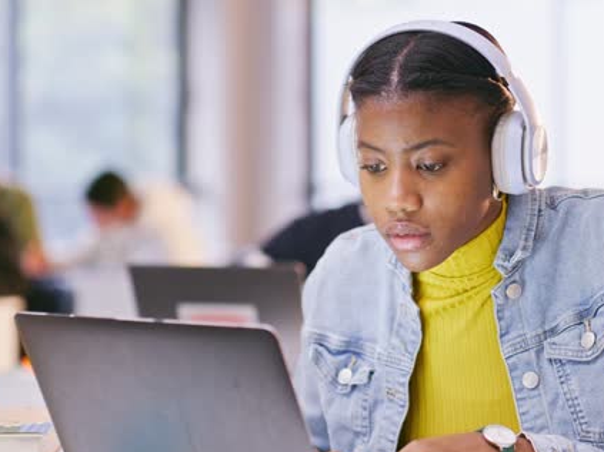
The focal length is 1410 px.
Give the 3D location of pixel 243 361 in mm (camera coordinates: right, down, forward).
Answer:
(-50, 115, 1204)

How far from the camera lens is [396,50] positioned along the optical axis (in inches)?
62.6

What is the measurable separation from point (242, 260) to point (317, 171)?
2658 millimetres

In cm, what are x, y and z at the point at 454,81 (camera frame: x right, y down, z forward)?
(17, -16, 156)

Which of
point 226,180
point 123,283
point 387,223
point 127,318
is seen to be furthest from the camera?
point 226,180

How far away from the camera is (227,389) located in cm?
123

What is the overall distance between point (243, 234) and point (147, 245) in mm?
572

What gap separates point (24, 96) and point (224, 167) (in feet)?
3.80

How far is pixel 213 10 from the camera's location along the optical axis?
7.70 meters

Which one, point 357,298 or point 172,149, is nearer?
point 357,298

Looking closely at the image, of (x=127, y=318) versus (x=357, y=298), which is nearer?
(x=127, y=318)

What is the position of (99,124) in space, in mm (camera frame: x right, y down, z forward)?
(-1089, -545, 7699)

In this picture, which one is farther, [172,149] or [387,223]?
[172,149]

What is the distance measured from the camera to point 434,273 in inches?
66.9

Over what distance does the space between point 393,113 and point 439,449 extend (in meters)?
0.40

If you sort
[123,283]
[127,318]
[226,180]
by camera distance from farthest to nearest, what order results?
[226,180] → [123,283] → [127,318]

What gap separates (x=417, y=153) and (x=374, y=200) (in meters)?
0.07

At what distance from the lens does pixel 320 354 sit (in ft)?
5.80

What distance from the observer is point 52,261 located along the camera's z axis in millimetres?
7073

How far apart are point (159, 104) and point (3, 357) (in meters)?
2.88

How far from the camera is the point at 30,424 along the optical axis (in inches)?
63.0

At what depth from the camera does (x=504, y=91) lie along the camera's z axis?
160cm

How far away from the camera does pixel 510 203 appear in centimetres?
167
